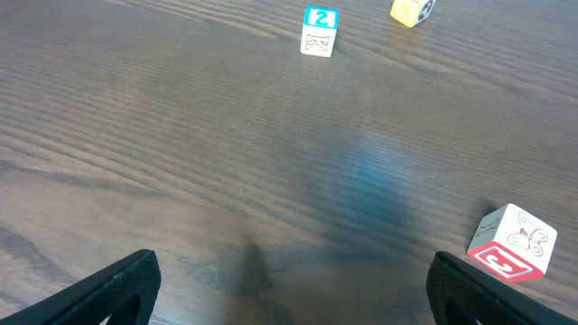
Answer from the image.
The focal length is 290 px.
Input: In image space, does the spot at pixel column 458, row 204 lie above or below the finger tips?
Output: The spot at pixel column 458, row 204 appears above the finger tips in the 2D image.
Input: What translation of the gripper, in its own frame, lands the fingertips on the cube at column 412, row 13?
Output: Using the gripper's own axes, the move from the fingertips to the cube at column 412, row 13 is 0.123 m to the right, 0.078 m up and 0.264 m forward.
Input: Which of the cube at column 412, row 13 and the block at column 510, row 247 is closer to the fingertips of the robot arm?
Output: The closer one is the block.
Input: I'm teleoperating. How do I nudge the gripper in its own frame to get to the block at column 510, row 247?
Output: You'd move 0.123 m to the right, 0.042 m down and 0.055 m forward.
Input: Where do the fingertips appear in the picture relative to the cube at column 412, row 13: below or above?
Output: In the picture, the fingertips are below the cube at column 412, row 13.
